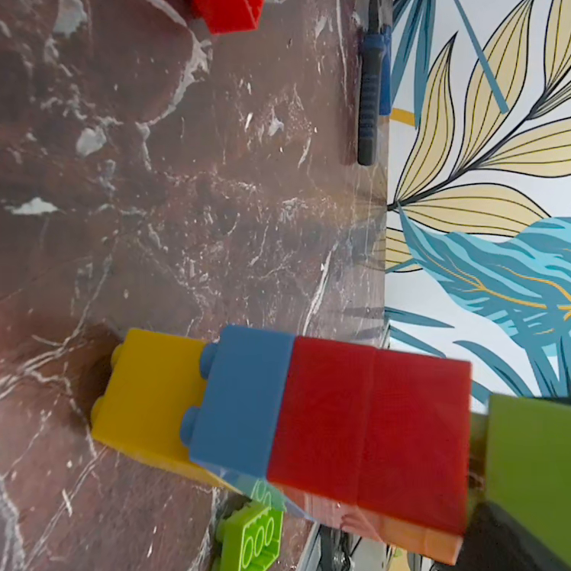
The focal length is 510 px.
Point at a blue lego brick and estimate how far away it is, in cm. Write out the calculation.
Location: (226, 432)
Edge pixels: (205, 394), (279, 409)
Apparent size = √((279 - 205)² + (409 - 394)²) = 76 px
Real size ≈ 1.8 cm
Depth = focal length × real size / apparent size = 510 × 1.8 / 76 = 12.1 cm
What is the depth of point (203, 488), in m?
0.227
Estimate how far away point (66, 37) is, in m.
0.137
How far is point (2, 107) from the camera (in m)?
0.119
